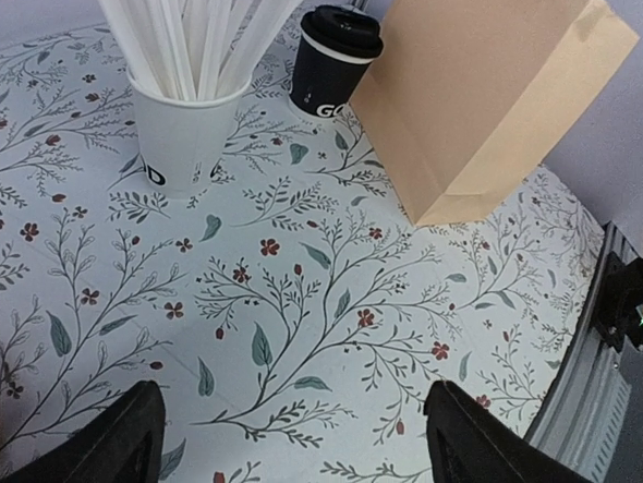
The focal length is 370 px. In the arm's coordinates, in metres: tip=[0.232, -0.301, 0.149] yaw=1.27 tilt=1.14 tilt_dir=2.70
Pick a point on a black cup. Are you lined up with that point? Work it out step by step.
Black cup: pixel (339, 44)
Spot straight below the gripper: (229, 437)
Gap right in the image: about 0.053 m
Gap up in the image: about 0.311 m
Image right, in the arm's axes = (cos(yaw), sin(yaw)) = (cos(1.27), sin(1.27)) = (0.296, 0.955)
Image up, in the arm's axes = (-sin(yaw), cos(yaw)) = (-0.955, 0.296)
Move = gap right * image right + gap up * image up = 0.053 * (0.296, 0.955) + 0.311 * (-0.955, 0.296) = (-0.281, 0.143) m
New position = tip + move = (0.232, -0.301) + (-0.281, 0.143) = (-0.049, -0.158) m
Distance to move = sqrt((-0.281)^2 + 0.143^2) = 0.315 m
Lined up (within 0.02 m)? 0.315 >= 0.02, so no
